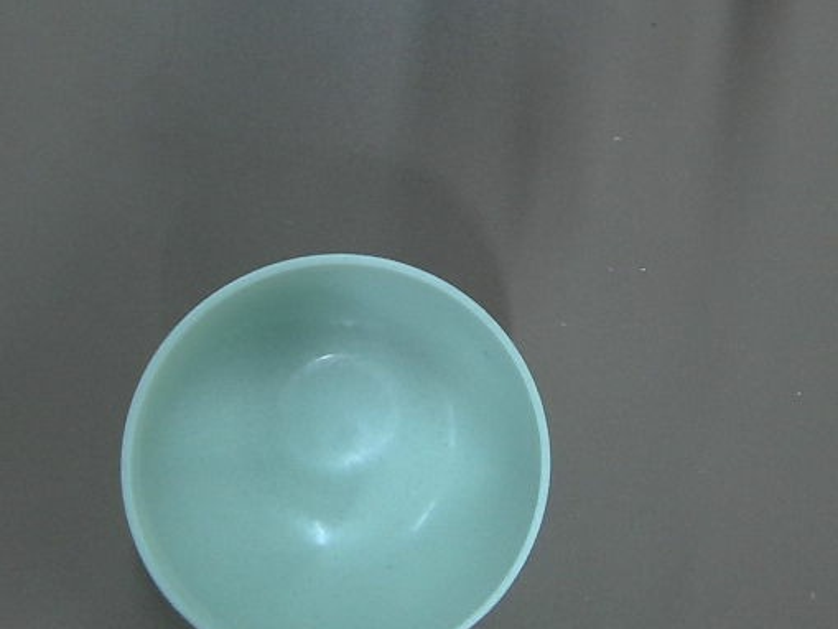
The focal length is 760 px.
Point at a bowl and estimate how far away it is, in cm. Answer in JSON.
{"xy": [335, 453], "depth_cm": 29.1}
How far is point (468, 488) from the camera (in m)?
0.28
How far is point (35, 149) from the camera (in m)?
0.28
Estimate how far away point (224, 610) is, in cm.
25.1
